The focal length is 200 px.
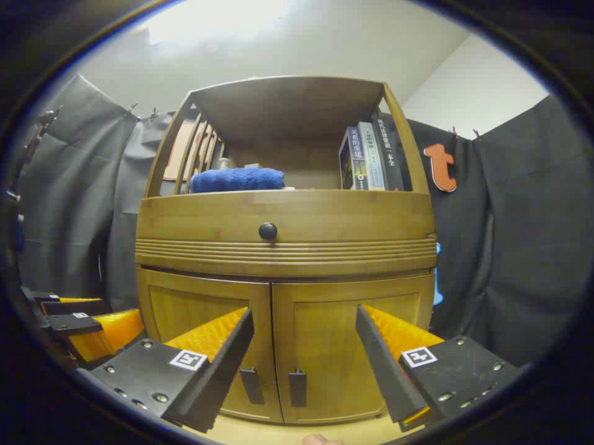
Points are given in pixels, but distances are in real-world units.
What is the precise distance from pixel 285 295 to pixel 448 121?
1784 mm

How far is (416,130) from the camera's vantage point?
2.581 feet

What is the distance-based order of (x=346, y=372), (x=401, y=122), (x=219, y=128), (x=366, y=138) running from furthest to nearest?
(x=219, y=128)
(x=366, y=138)
(x=401, y=122)
(x=346, y=372)

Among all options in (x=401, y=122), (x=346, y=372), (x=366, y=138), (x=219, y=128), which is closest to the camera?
(x=346, y=372)

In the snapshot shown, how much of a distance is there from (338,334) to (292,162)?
25.96 inches

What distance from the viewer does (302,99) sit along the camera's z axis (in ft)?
1.680

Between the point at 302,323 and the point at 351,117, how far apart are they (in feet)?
2.281

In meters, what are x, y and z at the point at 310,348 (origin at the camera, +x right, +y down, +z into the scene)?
(0.018, 0.218, 0.244)

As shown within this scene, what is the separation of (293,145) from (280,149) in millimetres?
55

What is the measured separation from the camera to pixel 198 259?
10.56 inches

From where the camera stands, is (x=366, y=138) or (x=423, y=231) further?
(x=366, y=138)

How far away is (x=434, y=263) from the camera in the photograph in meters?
0.254

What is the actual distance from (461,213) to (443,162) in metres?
0.292

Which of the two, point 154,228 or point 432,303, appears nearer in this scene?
point 432,303

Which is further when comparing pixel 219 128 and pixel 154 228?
pixel 219 128

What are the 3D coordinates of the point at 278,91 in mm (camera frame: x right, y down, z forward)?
(-61, -448, 472)

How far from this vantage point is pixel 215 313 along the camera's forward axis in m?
0.252

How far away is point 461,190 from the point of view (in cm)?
68.8

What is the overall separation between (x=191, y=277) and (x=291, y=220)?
182 mm

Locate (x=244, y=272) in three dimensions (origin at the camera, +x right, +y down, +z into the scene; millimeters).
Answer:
(-74, 79, 262)

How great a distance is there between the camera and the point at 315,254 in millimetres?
266

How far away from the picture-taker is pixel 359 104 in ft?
1.685

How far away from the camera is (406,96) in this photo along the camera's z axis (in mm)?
1703
